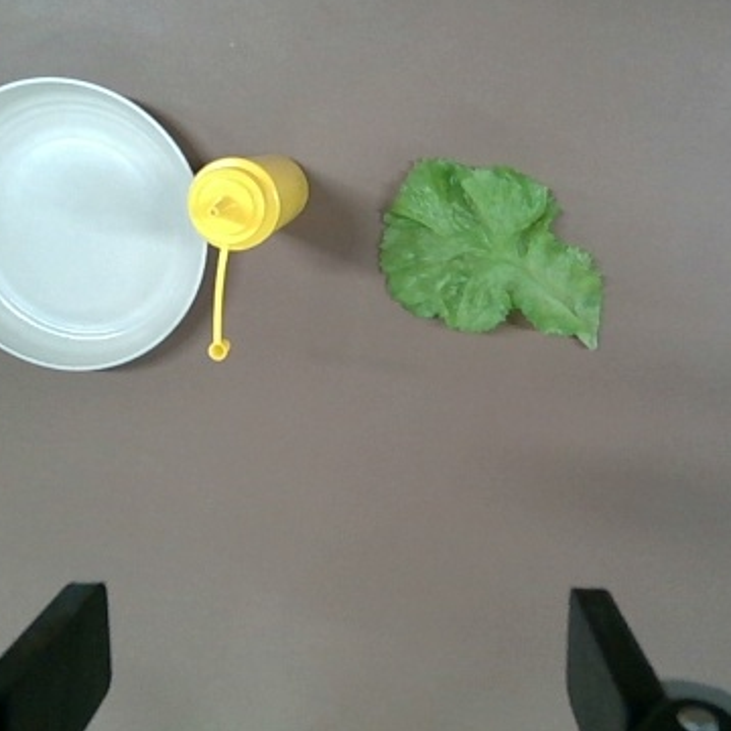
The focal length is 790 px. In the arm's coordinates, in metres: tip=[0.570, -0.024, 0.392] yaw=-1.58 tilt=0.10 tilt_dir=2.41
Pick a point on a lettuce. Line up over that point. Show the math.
Lettuce: at (482, 252)
Going straight down, the gripper lands at: (413, 299)
Gap right in the picture ≈ 0.046 m
Gap up in the picture ≈ 0.032 m
Picture right, in the arm's axes = (cos(yaw), sin(yaw)) = (cos(-1.58), sin(-1.58)) = (-0.009, -1.000)
Picture up, in the arm's axes = (-sin(yaw), cos(yaw)) = (1.000, -0.009)
Move = gap right × picture right + gap up × picture up = 0.046 × (-0.009, -1.000) + 0.032 × (1.000, -0.009) = (0.032, -0.046) m
Target = tip + move = (0.570, -0.024) + (0.032, -0.046) = (0.602, -0.070) m
Length of the move = √(0.032² + (-0.046)²) = 0.056 m
Lined up before moving (within 0.02 m)? 0.056 ≥ 0.02, so no
